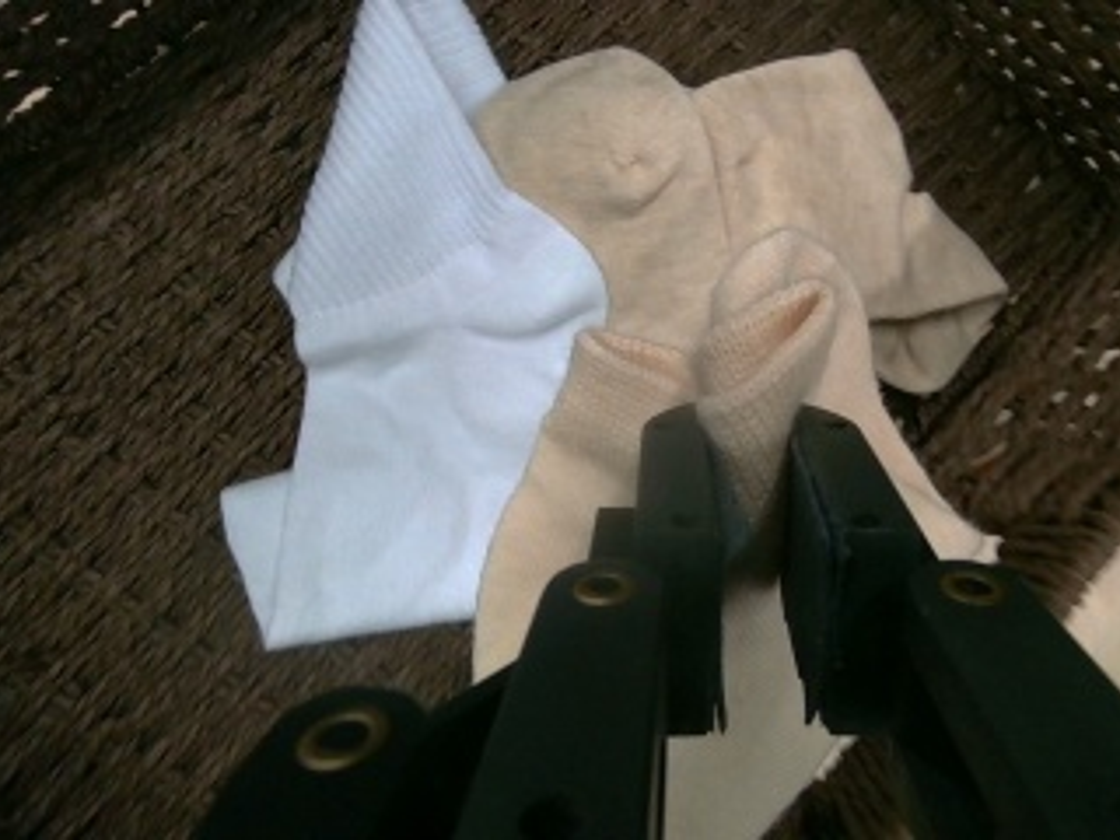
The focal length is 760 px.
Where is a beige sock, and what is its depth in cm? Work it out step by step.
Position in the image: (803, 131)
Opposite edges: (742, 73), (943, 381)
Apparent span = √((943 - 742)² + (381 - 73)²) = 368 px
Actual span ≈ 11.6 cm
Distance from the camera = focal length × actual span / apparent span = 760 × 11.6 / 368 = 24.0 cm
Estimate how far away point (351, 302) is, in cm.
20.9
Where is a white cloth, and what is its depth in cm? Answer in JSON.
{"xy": [442, 288], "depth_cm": 21.7}
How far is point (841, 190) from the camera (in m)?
0.232
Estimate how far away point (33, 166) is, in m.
0.210
